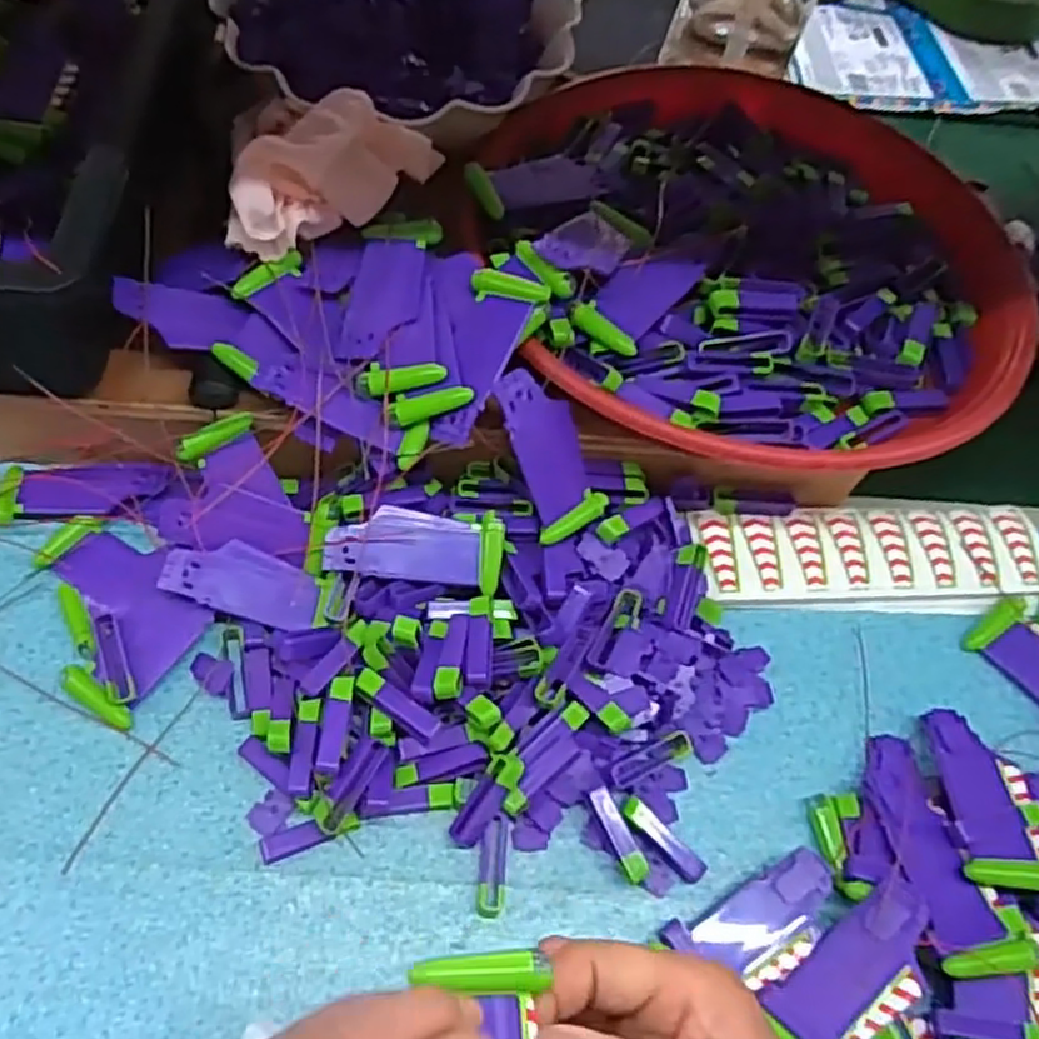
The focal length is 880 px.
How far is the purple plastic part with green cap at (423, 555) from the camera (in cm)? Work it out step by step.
Opposite edges: (326, 535), (501, 558)
Real size ~ 9.0 cm
Size in pixels = sqrt((501 - 326)**2 + (558 - 535)**2) = 177 px
Distance = focal length * real size / size in pixels = 880 * 9.0 / 177 = 44.7 cm
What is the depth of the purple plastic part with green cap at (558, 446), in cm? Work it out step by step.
Opposite edges: (521, 369), (573, 535)
Real size ~ 8.8 cm
Size in pixels = sqrt((573 - 521)**2 + (535 - 369)**2) = 174 px
Distance = focal length * real size / size in pixels = 880 * 8.8 / 174 = 44.5 cm
